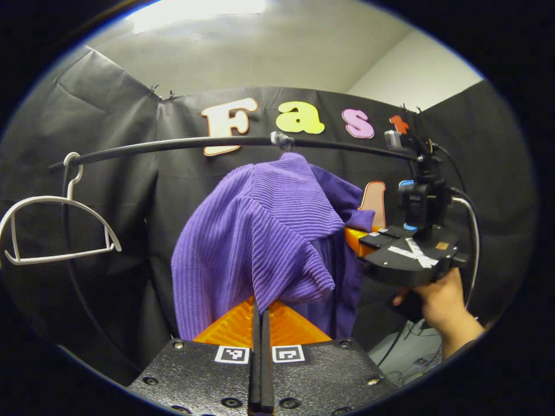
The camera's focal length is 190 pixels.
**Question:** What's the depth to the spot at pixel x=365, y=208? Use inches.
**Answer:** 26.6 in.

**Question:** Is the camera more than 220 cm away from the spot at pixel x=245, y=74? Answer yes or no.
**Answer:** No.

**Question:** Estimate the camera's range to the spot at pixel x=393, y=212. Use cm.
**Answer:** 69.4 cm.

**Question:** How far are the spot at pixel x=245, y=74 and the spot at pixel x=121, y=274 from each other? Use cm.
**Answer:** 213.1 cm.

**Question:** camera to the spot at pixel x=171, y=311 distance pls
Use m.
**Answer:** 0.497 m.

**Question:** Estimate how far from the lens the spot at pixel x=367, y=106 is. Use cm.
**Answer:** 82.8 cm.

